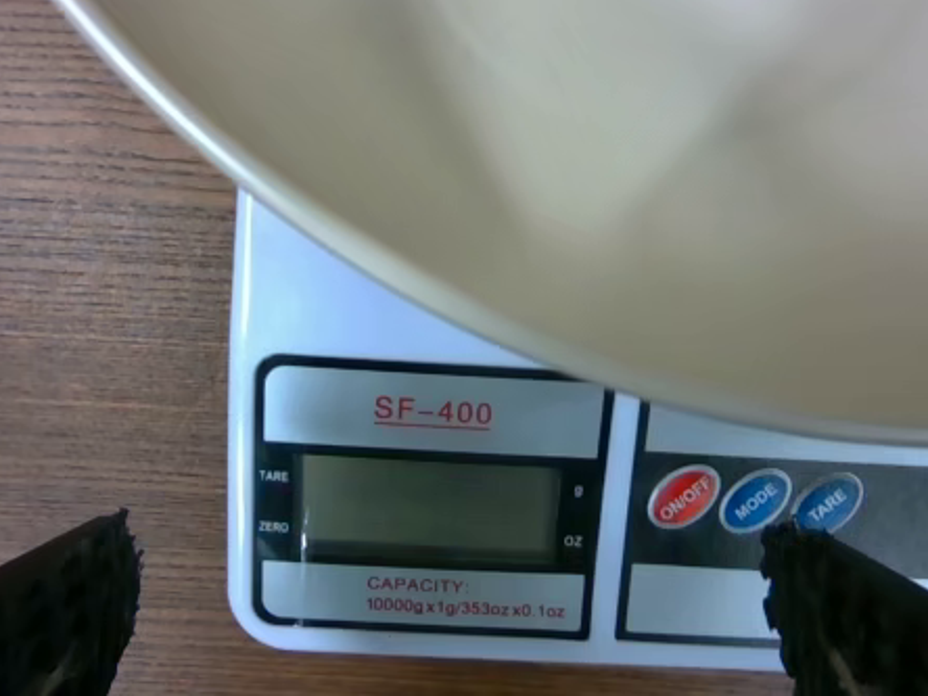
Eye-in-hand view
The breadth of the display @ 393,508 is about 2.0 centimetres.
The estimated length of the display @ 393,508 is 5.0 centimetres.
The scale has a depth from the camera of 13.3 centimetres.
